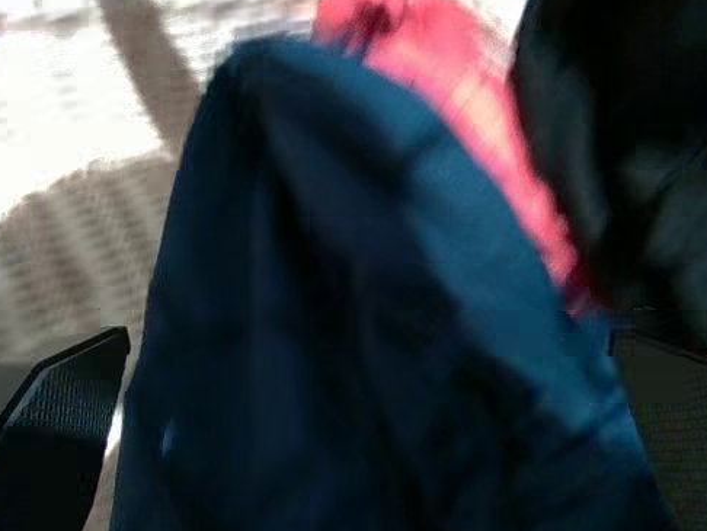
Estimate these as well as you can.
depth of pixel (x=195, y=82)	205 millimetres
pixel (x=688, y=364) distance to camera	91 millimetres
pixel (x=597, y=121) distance from pixel (x=210, y=124)	146 millimetres
pixel (x=424, y=28) minus pixel (x=90, y=477) depth	126 millimetres
foreground pick, pixel (x=236, y=182) vs pixel (x=597, y=121)	pixel (x=236, y=182)
pixel (x=210, y=124) camera distance	147 millimetres
distance pixel (x=424, y=28) to pixel (x=90, y=477)	186 millimetres
